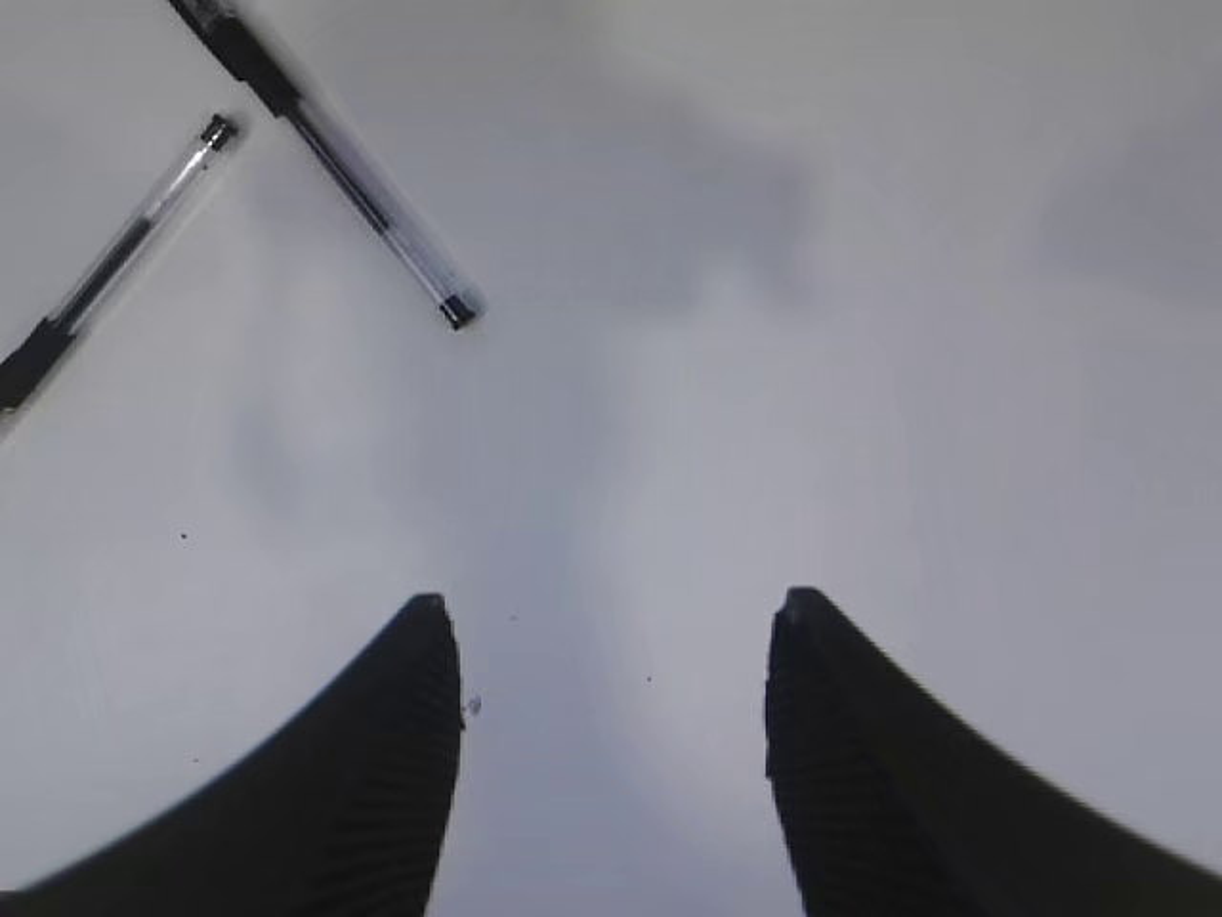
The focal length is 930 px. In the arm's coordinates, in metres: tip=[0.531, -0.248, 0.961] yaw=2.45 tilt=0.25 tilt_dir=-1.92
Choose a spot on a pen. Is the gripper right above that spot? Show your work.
Pen: pixel (401, 234)
Where the gripper would land: (643, 402)
Offset right in the picture ~ -0.074 m
Offset up in the picture ~ 0.050 m
Picture right, in the arm's axes = (cos(yaw), sin(yaw)) = (cos(2.45), sin(2.45)) = (-0.770, 0.638)
Picture up, in the arm's axes = (-sin(yaw), cos(yaw)) = (-0.638, -0.770)
Move = offset right * picture right + offset up * picture up = -0.074 * (-0.770, 0.638) + 0.050 * (-0.638, -0.770) = (0.025, -0.086) m
Target = tip + move = (0.531, -0.248) + (0.025, -0.086) = (0.556, -0.334) m
Length of the move = sqrt(0.025**2 + (-0.086)**2) = 0.090 m
Lined up (within 0.02 m)? 0.090 >= 0.02, so no
